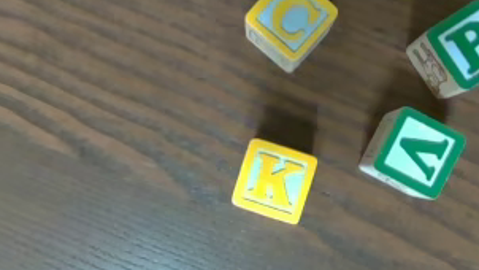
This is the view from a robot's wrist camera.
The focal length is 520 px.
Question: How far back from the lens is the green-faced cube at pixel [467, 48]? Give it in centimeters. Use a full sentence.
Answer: The z-distance from the camera to the green-faced cube at pixel [467, 48] is 21.5 centimeters.

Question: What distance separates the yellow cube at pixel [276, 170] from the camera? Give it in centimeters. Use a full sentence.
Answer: The yellow cube at pixel [276, 170] is at a depth of 21.9 centimeters.

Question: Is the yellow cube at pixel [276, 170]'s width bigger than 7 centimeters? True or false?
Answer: False.

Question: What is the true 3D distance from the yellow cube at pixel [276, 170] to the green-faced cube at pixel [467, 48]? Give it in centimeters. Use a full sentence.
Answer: distance from the yellow cube at pixel [276, 170] to the green-faced cube at pixel [467, 48] is roughly 9.5 centimeters

